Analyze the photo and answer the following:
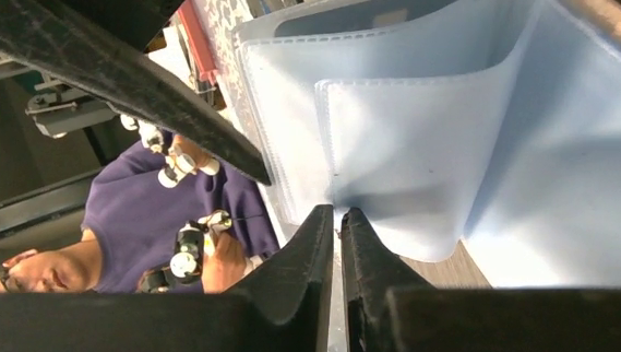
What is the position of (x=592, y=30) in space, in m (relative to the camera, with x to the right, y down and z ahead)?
(0.052, -0.027, 0.082)

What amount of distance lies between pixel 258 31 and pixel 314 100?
0.066 feet

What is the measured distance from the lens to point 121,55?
12.2 cm

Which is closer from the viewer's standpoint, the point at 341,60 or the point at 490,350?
the point at 490,350

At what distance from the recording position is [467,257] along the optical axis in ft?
0.582

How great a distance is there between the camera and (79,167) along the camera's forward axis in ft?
12.676

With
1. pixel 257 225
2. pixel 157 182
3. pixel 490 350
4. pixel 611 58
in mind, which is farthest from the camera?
pixel 157 182

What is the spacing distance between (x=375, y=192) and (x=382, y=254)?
1.30 inches

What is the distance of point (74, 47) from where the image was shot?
0.388ft

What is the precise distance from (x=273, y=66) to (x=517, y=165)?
0.067 m

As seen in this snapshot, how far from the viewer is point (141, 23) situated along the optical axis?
0.547ft

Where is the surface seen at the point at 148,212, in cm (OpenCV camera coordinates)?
(-39.7, 8.9, 120.4)

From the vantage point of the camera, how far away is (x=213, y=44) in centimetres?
64.1

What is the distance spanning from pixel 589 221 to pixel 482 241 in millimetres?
54

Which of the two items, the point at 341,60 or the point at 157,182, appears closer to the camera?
the point at 341,60

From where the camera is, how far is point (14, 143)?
3.637 m

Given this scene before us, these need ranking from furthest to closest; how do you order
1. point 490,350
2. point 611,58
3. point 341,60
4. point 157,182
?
point 157,182
point 341,60
point 611,58
point 490,350

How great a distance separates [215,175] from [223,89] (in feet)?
1.508

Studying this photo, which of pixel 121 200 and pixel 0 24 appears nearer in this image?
pixel 0 24

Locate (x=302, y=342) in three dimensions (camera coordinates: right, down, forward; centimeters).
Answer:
(-0.1, 2.6, 7.4)

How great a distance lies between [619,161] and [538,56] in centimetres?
2.7

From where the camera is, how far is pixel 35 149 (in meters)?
3.707

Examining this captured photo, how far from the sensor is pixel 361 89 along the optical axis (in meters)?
0.105
